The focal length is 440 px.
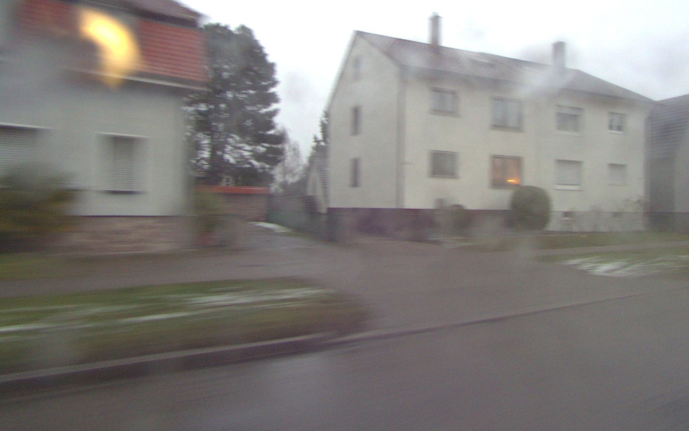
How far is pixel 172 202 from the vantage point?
1274 centimetres

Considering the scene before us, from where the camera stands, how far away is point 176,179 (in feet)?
42.0

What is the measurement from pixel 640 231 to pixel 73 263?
23496 mm

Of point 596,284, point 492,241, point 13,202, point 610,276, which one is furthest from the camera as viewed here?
point 492,241

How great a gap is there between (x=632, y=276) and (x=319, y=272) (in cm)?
693

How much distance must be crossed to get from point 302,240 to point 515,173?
1190 centimetres

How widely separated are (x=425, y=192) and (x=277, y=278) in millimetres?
12403

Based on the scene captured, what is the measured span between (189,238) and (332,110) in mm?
15130

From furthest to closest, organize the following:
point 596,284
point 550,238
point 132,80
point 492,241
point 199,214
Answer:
point 550,238
point 492,241
point 199,214
point 132,80
point 596,284

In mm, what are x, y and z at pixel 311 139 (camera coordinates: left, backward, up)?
(4334, -58763, 9699)

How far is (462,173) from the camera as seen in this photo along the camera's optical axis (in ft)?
66.8

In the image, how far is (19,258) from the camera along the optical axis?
32.5ft

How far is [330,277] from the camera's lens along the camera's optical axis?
8.83 metres

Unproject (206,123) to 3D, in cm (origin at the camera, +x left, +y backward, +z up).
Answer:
(1117, -3682, 722)

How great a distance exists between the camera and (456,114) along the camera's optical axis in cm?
2020

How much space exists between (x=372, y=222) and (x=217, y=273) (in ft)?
43.2

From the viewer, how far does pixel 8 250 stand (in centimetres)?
1097

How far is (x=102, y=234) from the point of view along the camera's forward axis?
12046mm

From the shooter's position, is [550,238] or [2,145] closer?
[2,145]

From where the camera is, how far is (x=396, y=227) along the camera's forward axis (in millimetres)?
19135

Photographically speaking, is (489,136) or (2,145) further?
(489,136)

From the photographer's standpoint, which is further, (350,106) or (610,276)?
(350,106)

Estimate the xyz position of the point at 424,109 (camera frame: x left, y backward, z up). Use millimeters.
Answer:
(-3671, -19678, 4610)
